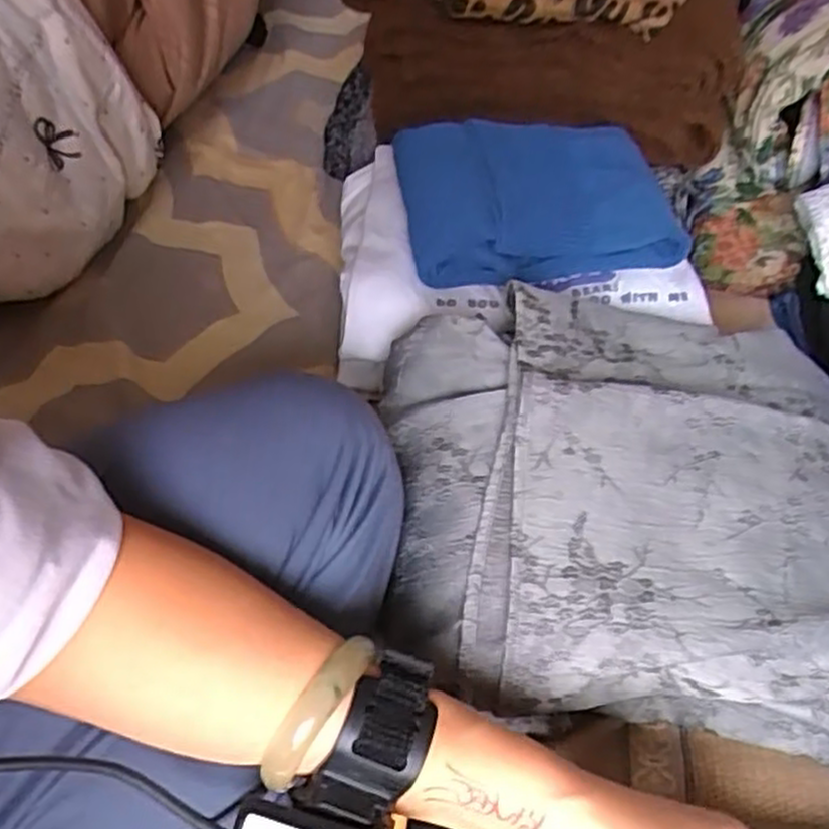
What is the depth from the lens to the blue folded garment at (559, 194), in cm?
55.7
